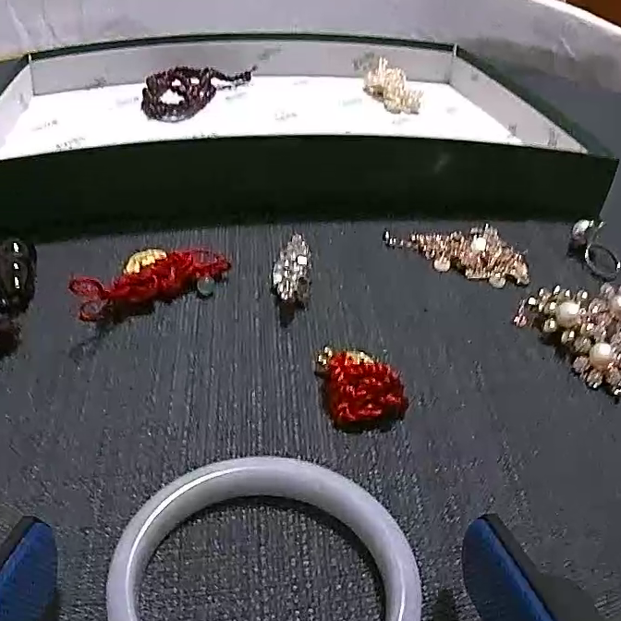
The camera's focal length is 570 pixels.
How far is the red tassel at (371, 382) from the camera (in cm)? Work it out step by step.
True size ≈ 2.2 cm
Edge pixels: (323, 392), (399, 377)
Size in the image = √((399 − 323)² + (392 − 377)²) = 77 px
Depth = focal length × true size / size in the image = 570 × 2.2 / 77 = 16.3 cm
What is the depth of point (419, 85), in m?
0.39
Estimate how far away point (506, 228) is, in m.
0.24
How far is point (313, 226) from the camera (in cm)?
23.2
